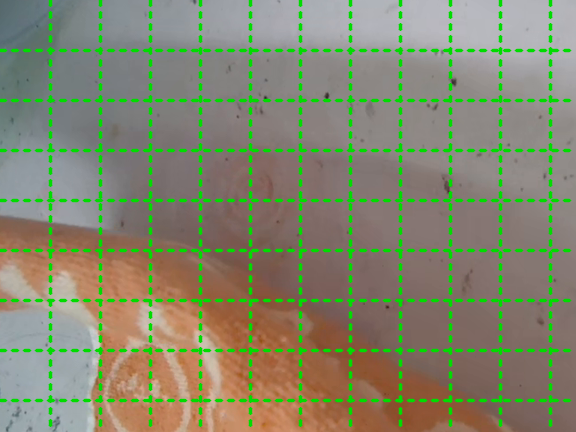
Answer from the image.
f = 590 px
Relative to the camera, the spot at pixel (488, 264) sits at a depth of 18 cm.
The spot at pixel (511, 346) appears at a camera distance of 17 cm.
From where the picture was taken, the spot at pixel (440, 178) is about 19 cm away.
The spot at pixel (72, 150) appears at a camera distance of 33 cm.
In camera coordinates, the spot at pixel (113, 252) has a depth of 20 cm.
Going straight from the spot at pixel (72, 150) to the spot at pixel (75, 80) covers 3 cm.
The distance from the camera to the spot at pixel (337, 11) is 22 cm.
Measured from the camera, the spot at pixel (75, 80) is 33 cm away.
